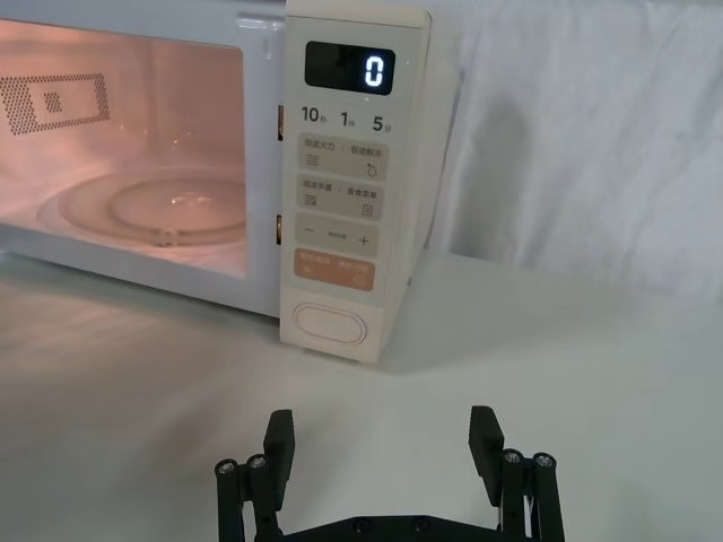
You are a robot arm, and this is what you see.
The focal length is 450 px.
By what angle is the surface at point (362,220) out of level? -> 89 deg
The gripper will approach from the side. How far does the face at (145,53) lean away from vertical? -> 12 deg
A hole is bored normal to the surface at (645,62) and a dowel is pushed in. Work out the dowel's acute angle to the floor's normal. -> 87 deg
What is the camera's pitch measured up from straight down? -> 61 deg
